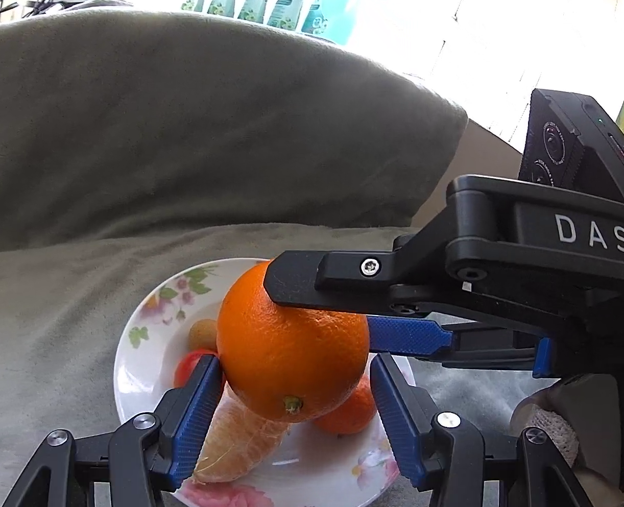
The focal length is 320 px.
Find the distance between the point at (258, 352) and the camera. Use cm. Just the number. Answer: 9.5
Roughly how far is the point at (273, 59) from the point at (286, 358) in the actual scene, in cm? Just the number. Answer: 25.0
Taking depth into account, what's the distance between the point at (233, 425) and the point at (540, 263), in cm? Just the number. Answer: 13.7
Which object has the greater depth, the point at (286, 358) or the point at (433, 254)? Answer: point at (286, 358)
Which is farther out, the point at (452, 66) or the point at (540, 263)? Answer: point at (452, 66)
Determine whether the point at (273, 59) or the point at (233, 425) is closer to the camera. Answer: point at (233, 425)
Distance between the point at (258, 352) and the point at (433, 254) please
Use cm. Just the number. Answer: 6.1
